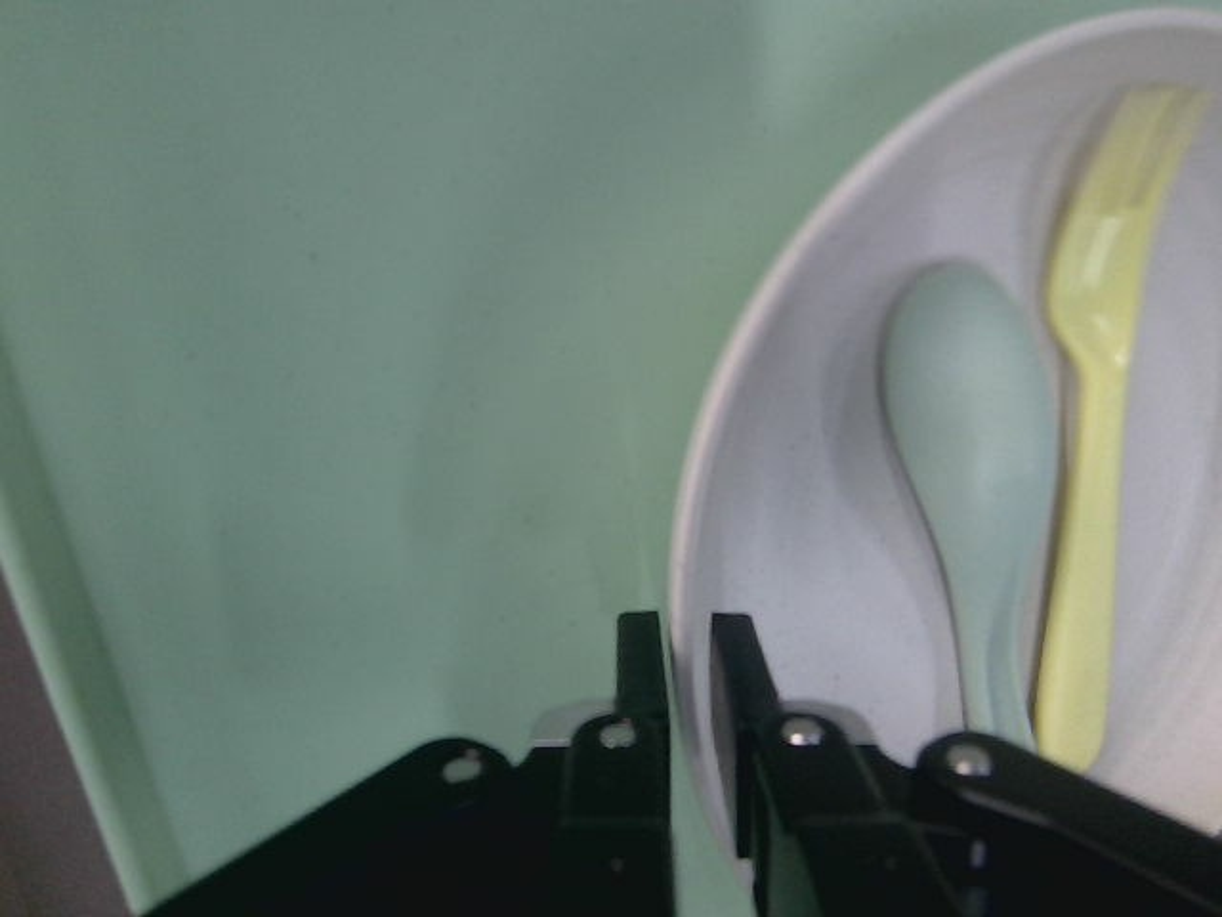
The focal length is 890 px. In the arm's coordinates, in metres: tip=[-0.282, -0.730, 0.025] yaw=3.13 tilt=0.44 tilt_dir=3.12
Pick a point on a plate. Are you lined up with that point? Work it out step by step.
Plate: at (800, 533)
Where the gripper would land: (690, 672)
Offset right in the image ≈ 0.034 m
Offset up in the image ≈ 0.016 m
Image right, in the arm's axes = (cos(yaw), sin(yaw)) = (cos(3.13), sin(3.13)) = (-1.000, 0.012)
Image up, in the arm's axes = (-sin(yaw), cos(yaw)) = (-0.012, -1.000)
Move = offset right * image right + offset up * image up = 0.034 * (-1.000, 0.012) + 0.016 * (-0.012, -1.000) = (-0.034, -0.016) m
Goal = tip + move = (-0.282, -0.730) + (-0.034, -0.016) = (-0.316, -0.746) m
Distance to move = sqrt((-0.034)^2 + (-0.016)^2) = 0.038 m
Lined up (within 0.02 m)? 0.038 >= 0.02, so no
